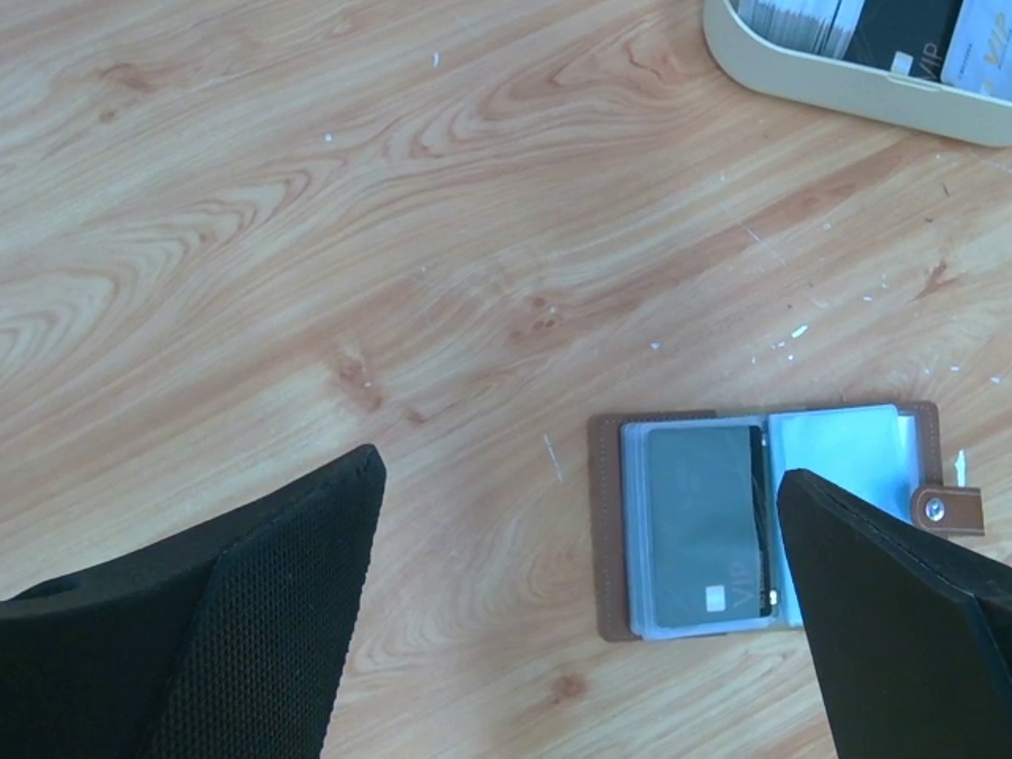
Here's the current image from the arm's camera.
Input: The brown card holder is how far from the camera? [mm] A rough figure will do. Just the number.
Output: 293
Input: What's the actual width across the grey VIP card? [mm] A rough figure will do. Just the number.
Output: 49
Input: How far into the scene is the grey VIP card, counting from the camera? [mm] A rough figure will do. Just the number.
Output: 303
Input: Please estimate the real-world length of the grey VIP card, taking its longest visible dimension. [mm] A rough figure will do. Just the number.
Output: 85
